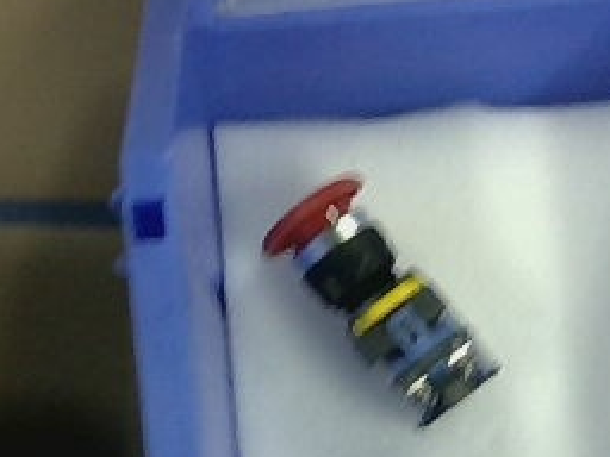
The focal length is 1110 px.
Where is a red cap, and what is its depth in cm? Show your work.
Location: (310, 217)
Edge pixels: (266, 250), (359, 180)
Size in pixels = √((359 - 266)² + (250 - 180)²) = 116 px
Real size ≈ 3.9 cm
Distance from the camera = focal length · real size / size in pixels = 1110 · 3.9 / 116 = 37.3 cm
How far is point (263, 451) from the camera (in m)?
0.38
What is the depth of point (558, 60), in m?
0.38
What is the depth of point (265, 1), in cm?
35.6
